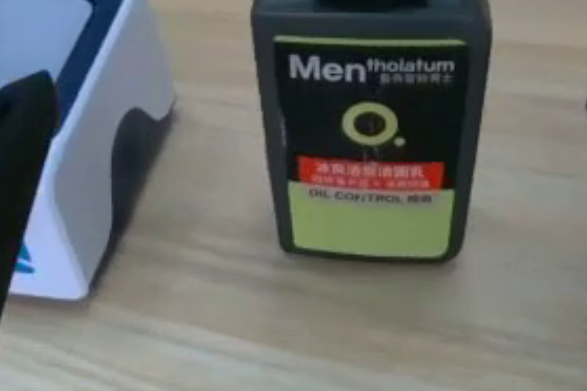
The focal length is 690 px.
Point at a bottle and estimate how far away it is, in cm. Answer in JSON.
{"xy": [371, 7], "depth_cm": 17.3}
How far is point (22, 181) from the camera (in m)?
0.104
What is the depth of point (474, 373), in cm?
19.6
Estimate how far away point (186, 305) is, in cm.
22.5
